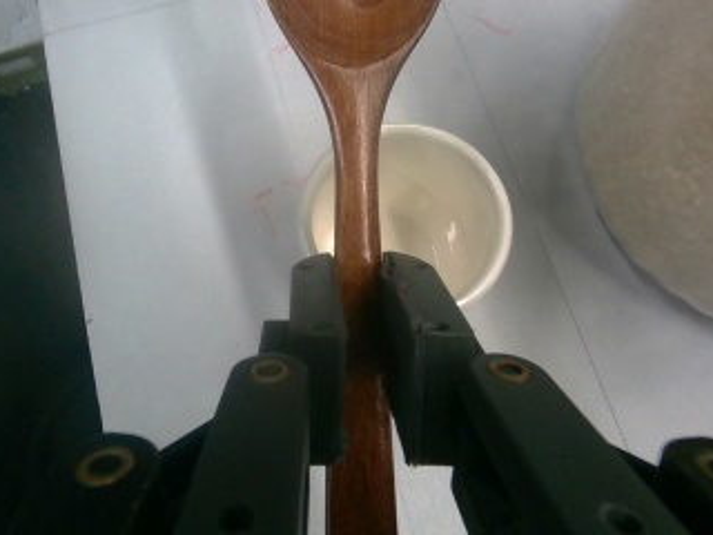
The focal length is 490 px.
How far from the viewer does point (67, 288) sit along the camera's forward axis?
27.6 centimetres

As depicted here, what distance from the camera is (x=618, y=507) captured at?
0.049 metres

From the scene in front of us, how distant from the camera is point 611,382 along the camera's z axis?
0.208m

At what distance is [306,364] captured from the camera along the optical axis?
2.89 inches

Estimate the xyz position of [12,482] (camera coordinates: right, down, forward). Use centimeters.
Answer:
(-19.0, 11.9, 25.1)

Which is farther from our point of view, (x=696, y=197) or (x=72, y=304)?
(x=72, y=304)

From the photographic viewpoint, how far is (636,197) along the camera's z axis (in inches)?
7.10

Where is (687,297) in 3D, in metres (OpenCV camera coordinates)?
(0.126, 0.012, 0.196)

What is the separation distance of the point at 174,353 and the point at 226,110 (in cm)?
11.5

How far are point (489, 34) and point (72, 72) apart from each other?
0.676ft

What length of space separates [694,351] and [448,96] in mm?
153

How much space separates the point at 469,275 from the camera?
0.493ft

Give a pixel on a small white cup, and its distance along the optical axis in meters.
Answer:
[411,210], 0.196 meters

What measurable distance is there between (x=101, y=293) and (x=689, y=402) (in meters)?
0.250

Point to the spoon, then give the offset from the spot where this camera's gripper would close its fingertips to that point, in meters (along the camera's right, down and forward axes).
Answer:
(357, 168), offset (0.001, -0.026, -0.017)

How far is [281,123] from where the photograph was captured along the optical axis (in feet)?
0.744

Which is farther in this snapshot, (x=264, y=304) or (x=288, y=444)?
(x=264, y=304)

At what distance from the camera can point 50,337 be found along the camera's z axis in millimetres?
269
